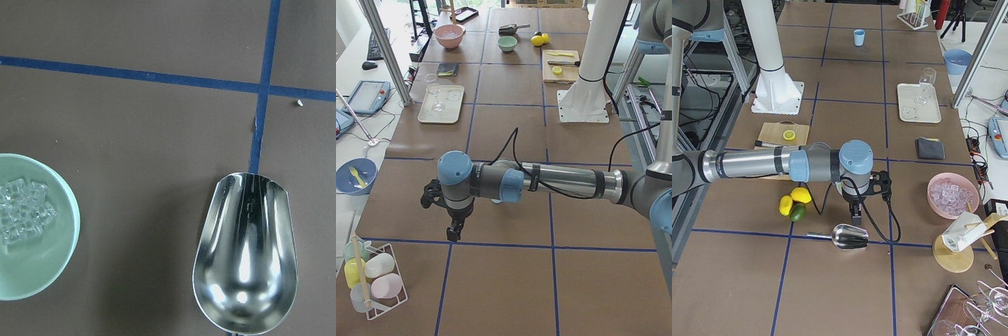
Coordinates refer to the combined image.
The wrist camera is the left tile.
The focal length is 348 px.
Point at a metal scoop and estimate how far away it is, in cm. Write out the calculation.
Location: (245, 260)
Edges: (197, 254), (295, 254)
Span in the image = 295 - 197 = 98 px
Physical span ~ 9.6 cm
Distance from the camera = focal length * physical span / span in the image = 348 * 9.6 / 98 = 34.1 cm
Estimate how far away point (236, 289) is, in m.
0.332
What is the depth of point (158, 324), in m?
0.366
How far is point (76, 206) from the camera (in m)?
0.368
